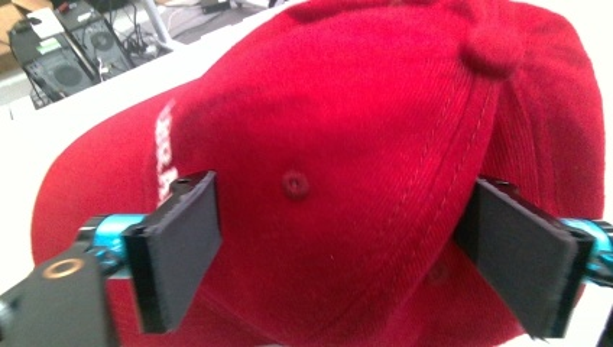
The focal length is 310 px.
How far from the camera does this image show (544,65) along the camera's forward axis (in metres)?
0.096

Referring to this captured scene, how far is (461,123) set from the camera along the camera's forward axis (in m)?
0.091

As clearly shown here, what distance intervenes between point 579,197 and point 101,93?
1.382ft

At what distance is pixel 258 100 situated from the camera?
9.9cm

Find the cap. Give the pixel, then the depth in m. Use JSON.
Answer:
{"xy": [326, 130], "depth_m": 0.094}

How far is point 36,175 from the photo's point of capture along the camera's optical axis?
279mm

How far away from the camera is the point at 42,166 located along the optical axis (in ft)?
0.936

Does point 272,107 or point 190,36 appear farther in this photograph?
point 190,36

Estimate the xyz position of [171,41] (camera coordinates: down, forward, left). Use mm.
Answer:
(-699, 1647, 715)

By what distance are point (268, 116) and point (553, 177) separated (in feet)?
0.299

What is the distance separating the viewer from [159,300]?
0.065 meters

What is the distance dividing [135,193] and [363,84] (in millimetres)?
108

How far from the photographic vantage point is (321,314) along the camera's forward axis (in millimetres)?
95

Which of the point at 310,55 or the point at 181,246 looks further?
the point at 310,55

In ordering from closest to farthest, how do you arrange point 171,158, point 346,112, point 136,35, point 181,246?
point 181,246 → point 346,112 → point 171,158 → point 136,35

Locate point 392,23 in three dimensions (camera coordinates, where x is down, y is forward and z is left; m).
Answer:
(-0.049, 0.102, -0.028)

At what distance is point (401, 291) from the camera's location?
0.296 ft

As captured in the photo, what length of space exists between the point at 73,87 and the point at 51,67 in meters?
0.088
